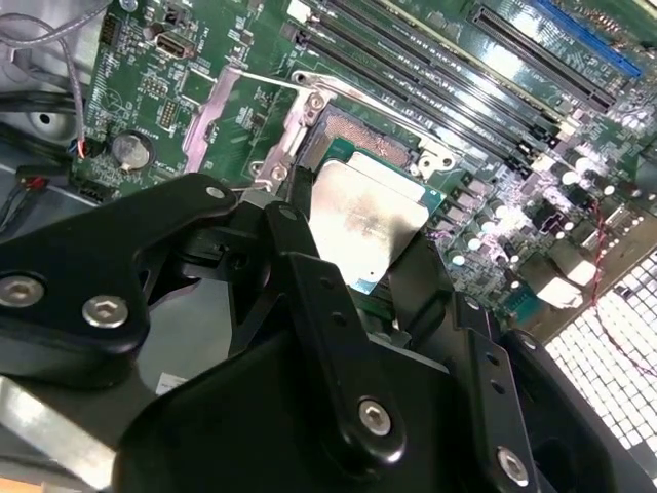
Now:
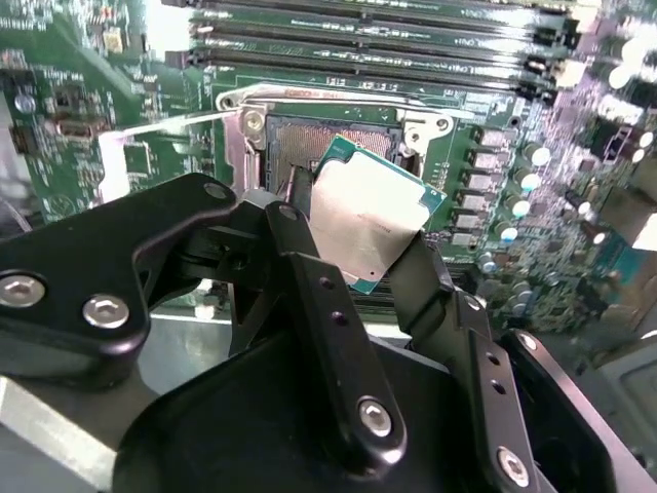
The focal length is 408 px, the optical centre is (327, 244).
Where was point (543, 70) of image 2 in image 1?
[528, 153]
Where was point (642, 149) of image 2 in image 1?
[563, 232]
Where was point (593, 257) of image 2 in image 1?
[504, 298]
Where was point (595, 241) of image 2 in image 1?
[512, 286]
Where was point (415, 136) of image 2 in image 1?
[426, 163]
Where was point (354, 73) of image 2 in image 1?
[405, 100]
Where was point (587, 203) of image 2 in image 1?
[517, 257]
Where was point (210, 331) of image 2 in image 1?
hidden
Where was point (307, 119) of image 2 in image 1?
[355, 118]
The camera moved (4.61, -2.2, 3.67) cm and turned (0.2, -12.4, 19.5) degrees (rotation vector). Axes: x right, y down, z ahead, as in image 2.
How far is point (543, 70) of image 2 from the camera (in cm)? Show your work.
Same point in image 1: (528, 153)
Lens distortion: small
With the camera's turn undone = (528, 153) rotated by (-0.2, 12.4, -19.5) degrees = (600, 56)
Shift in x = 600 − 543 = 57 px
Pixels from centre = 600 − 327 = 273 px
Depth = (focal length × move right − pixels from centre × move ahead) / shift = (408 × 4.61 − 273 × 3.67) / 57 = (1880.88 − 1001.91) / 57 = 878.97 / 57 = 15.4 cm
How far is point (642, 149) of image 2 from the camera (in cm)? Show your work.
Same point in image 1: (563, 232)
Lens distortion: small
With the camera's turn undone = (563, 232) rotated by (-0.2, 12.4, -19.5) degrees = (676, 124)
Shift in x = 676 − 642 = 34 px
Pixels from centre = 676 − 327 = 349 px
Depth = (focal length × move right − pixels from centre × move ahead) / shift = (408 × 4.61 − 349 × 3.67) / 34 = (1880.88 − 1280.83) / 34 = 600.05 / 34 = 17.6 cm
